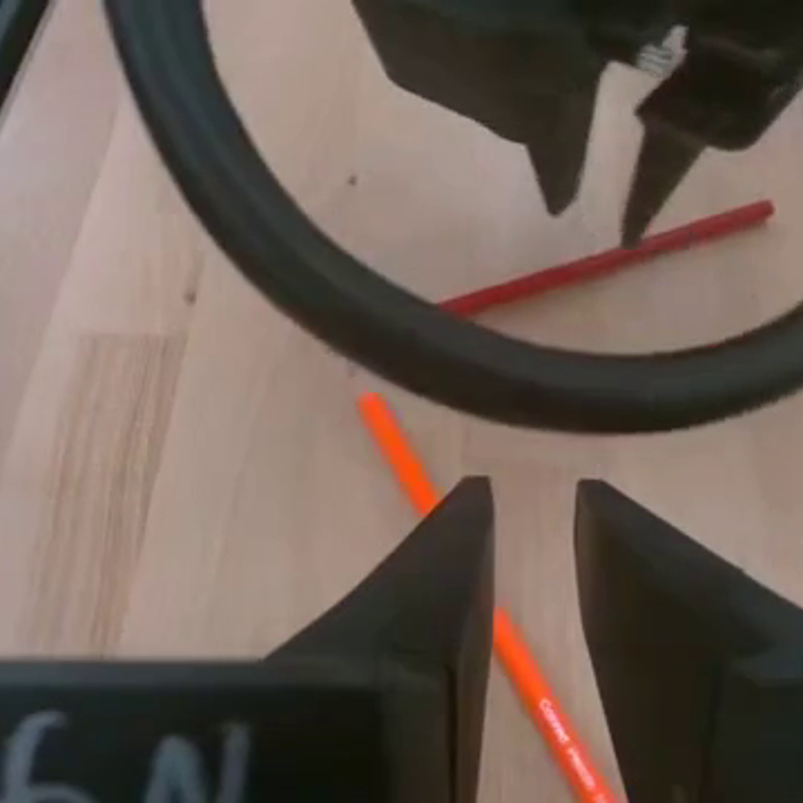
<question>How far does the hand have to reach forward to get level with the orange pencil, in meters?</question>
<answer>Around 0.063 metres</answer>
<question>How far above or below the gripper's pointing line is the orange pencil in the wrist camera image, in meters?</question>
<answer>Down 0.084 metres</answer>
